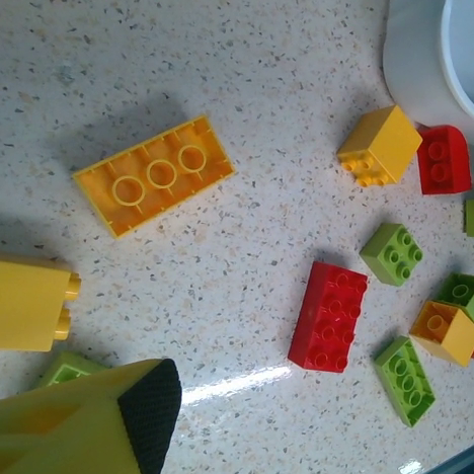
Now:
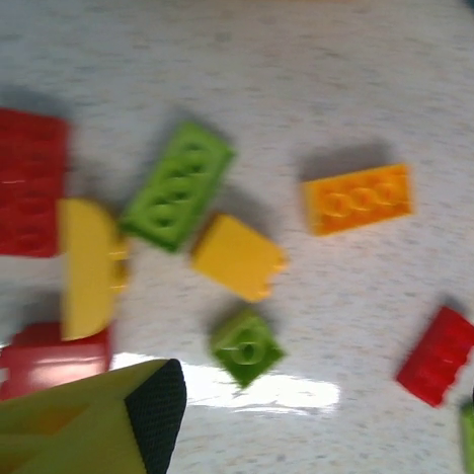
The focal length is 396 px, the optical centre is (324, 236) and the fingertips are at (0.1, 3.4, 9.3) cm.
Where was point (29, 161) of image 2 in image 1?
out of view
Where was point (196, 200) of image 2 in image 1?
out of view
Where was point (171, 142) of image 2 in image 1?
out of view
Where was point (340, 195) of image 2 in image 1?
[133, 177]
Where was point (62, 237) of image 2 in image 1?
out of view
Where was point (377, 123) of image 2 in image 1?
[156, 76]
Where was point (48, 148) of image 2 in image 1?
out of view
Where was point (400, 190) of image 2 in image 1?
[212, 149]
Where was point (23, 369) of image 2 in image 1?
out of view
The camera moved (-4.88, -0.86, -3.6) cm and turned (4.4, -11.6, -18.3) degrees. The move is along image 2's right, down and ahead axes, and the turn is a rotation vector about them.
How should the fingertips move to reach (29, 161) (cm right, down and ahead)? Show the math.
Match in image 1: out of view, so can't triangulate
Estimated depth ≈ 17.2 cm
Right of the camera ≈ -13.0 cm
Down from the camera ≈ -3.3 cm
From the fingertips = (right, down, depth) − fingertips = (-13.0, -3.3, 17.2) − (0.1, 3.4, 9.3) = (-13.1, -6.7, 7.9) cm
Between the fingers? no
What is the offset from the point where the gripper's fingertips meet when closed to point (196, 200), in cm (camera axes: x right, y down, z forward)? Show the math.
Match in image 1: out of view, so can't triangulate
Estimated depth ≈ 20.5 cm
Right of the camera = (x − centre x) × depth / focal length = (196 − 324) × 20.5 / 396 = -6.6 cm
Down from the camera = (y − centre y) × depth / focal length = (200 − 236) × 20.5 / 396 = -1.9 cm
From the fingertips = (right, down, depth) − fingertips = (-6.6, -1.9, 20.5) − (0.1, 3.4, 9.3) = (-6.7, -5.3, 11.2) cm
Between the fingers? no
